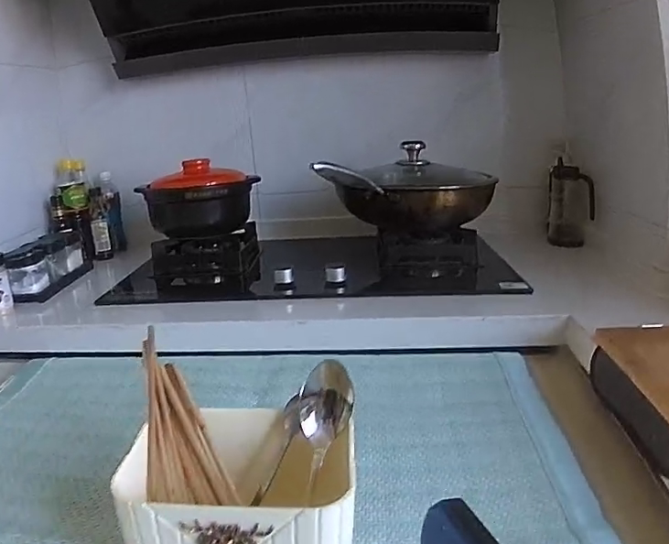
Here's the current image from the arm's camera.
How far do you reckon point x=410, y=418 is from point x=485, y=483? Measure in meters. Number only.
0.15
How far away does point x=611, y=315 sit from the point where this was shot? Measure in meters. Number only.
0.78
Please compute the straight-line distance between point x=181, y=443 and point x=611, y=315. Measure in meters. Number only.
0.66
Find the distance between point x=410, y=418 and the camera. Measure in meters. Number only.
0.65
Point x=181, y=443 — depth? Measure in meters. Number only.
0.41
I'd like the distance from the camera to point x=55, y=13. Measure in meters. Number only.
1.21
